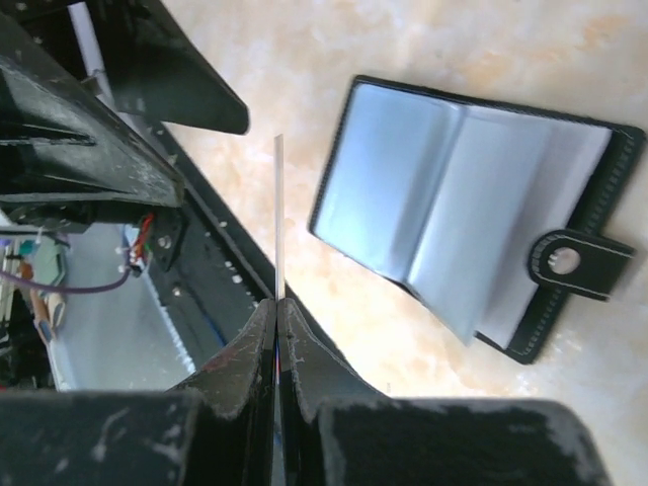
(1) Please report the distance between the lens and point x=314, y=72.
Solution: about 30.2 cm
(2) Measured from the camera, is point x=292, y=225 farther than point x=479, y=111? Answer yes or no.
Solution: yes
(3) For this image, determine the depth of point x=226, y=171.
Solution: about 38.4 cm
